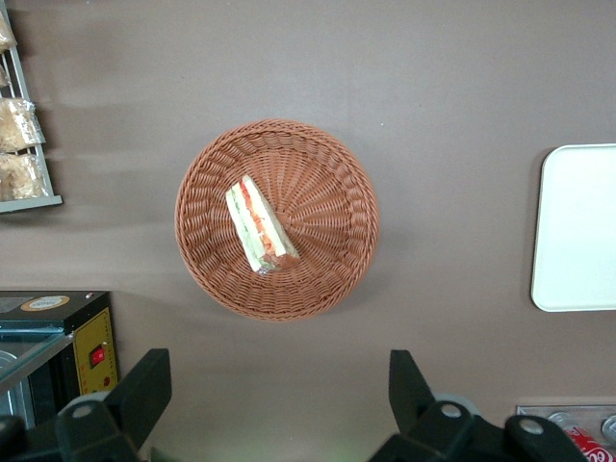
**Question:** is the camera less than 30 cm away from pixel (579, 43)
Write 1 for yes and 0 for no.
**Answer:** 0

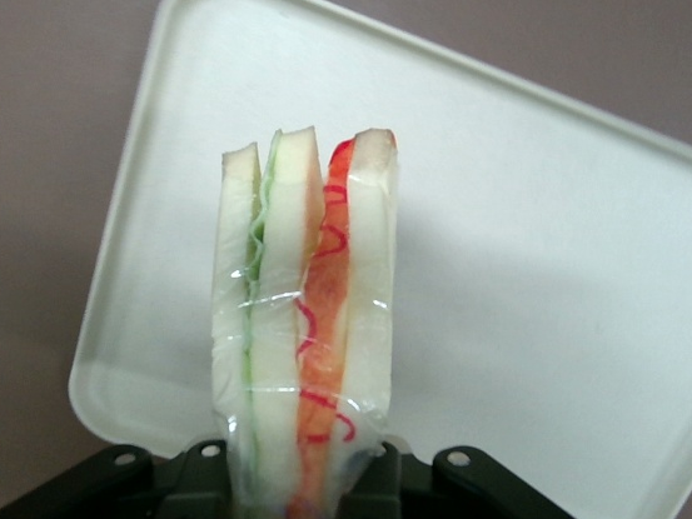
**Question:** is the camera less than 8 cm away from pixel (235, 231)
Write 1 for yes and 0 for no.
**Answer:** 0

